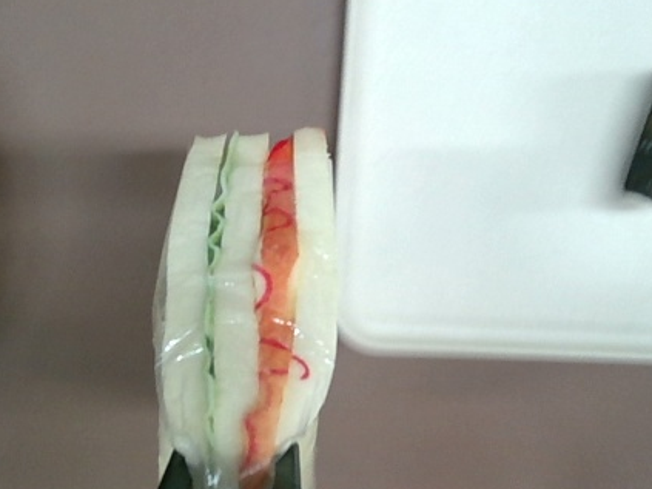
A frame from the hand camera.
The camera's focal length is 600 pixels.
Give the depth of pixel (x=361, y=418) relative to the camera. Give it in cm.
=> 39.1 cm.
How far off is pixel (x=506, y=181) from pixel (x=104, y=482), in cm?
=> 32.1 cm.
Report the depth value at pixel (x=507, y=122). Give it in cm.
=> 34.1 cm.
